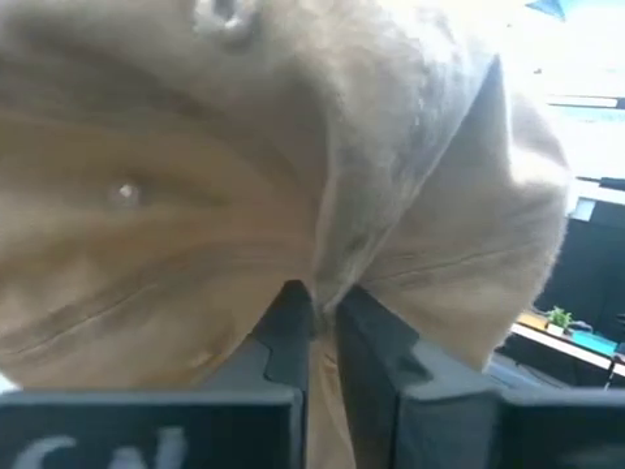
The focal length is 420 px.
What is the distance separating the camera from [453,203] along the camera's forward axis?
0.387 feet

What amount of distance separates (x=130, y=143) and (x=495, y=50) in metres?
0.097

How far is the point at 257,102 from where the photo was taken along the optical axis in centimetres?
9.6

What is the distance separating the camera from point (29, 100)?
3.91 inches

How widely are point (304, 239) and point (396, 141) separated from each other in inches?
1.51

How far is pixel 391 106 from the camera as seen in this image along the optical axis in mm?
95

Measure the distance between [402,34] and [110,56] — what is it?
0.216ft

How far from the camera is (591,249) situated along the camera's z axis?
2.906m

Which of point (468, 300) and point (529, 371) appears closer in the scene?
point (468, 300)

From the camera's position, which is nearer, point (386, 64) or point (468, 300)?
point (386, 64)

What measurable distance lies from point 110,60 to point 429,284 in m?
0.102

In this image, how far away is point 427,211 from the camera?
0.383 feet

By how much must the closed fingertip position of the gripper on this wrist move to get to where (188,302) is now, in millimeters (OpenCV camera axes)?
(-38, 3, 15)

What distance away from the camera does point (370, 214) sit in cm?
10.1

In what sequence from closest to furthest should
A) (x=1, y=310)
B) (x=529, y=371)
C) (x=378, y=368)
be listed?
(x=378, y=368) → (x=1, y=310) → (x=529, y=371)

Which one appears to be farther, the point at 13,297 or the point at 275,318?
the point at 13,297

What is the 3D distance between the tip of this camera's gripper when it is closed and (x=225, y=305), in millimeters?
32

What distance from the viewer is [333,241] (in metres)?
0.101

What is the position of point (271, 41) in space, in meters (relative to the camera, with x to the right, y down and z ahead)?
(-0.009, -0.042, 0.090)

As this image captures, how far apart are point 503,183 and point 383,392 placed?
7.8 centimetres

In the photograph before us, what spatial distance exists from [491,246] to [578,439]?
0.311 feet

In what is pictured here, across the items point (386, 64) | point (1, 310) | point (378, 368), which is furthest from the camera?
point (1, 310)

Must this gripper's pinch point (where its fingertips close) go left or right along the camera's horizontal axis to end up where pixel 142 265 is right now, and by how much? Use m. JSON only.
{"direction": "left", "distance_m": 0.050}

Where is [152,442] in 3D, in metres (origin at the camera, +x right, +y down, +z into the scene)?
(-0.013, 0.017, 0.034)

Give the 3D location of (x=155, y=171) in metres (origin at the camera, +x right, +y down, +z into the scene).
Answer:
(-0.043, -0.017, 0.112)

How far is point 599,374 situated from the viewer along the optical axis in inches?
92.99

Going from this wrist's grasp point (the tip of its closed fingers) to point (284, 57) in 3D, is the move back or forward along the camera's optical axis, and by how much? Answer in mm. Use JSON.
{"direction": "back", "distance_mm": 20}
